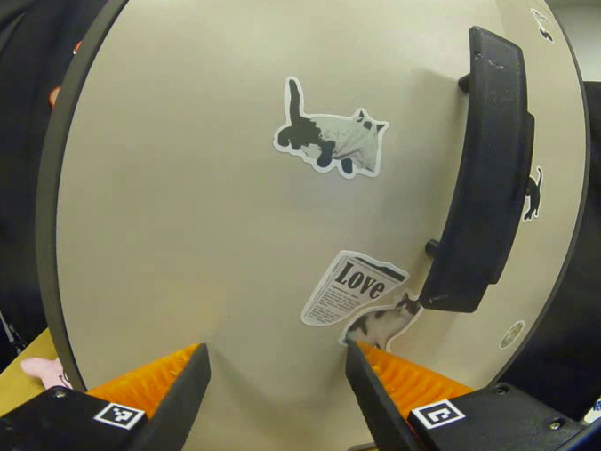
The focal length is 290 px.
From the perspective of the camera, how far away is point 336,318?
150 millimetres

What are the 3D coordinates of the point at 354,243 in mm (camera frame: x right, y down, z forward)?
(27, 10, 140)

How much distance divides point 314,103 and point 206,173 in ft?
0.205

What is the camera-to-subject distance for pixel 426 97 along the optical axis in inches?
4.92

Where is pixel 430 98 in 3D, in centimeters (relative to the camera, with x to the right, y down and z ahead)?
(7.1, -7.5, 12.5)

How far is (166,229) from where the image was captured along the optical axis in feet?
0.423

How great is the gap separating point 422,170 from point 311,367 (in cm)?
14.6

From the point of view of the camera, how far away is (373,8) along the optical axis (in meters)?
0.110

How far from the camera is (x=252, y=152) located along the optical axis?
124mm

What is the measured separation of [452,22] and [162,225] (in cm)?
22.0

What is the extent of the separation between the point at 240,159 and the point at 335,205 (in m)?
0.051

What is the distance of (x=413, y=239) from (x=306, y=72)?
11.0 centimetres

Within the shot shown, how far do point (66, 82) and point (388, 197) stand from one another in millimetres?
195

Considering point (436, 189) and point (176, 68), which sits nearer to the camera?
point (176, 68)

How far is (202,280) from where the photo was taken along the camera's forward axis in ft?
0.451

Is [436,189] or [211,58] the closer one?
[211,58]

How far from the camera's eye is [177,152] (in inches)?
4.75

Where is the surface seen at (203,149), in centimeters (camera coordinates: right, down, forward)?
(-4.5, -4.0, 12.2)

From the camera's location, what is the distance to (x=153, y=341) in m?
0.145

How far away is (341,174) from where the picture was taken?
131 mm

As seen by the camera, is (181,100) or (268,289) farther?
(268,289)
